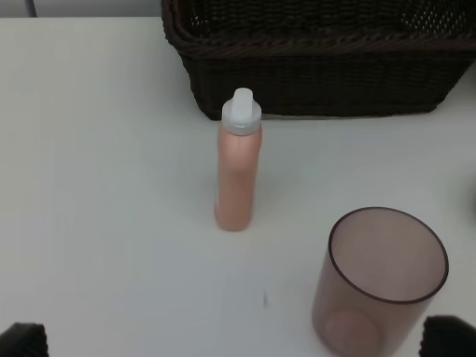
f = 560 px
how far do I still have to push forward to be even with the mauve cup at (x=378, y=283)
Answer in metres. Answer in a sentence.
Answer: The gripper's remaining advance to be level with the mauve cup at (x=378, y=283) is 0.243 m.
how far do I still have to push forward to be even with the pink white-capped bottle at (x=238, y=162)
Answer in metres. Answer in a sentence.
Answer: The gripper's remaining advance to be level with the pink white-capped bottle at (x=238, y=162) is 0.286 m.
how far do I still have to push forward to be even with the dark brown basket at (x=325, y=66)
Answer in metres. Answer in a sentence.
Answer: The gripper's remaining advance to be level with the dark brown basket at (x=325, y=66) is 0.401 m.
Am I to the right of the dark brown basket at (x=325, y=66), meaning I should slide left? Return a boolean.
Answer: false
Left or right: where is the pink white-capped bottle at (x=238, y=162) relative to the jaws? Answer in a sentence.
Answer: The lateral correction needed for the pink white-capped bottle at (x=238, y=162) is to the right.
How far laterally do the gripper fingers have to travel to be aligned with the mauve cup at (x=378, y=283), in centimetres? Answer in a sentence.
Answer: The left-right offset of the mauve cup at (x=378, y=283) with respect to the end effector is 11.1 cm right.
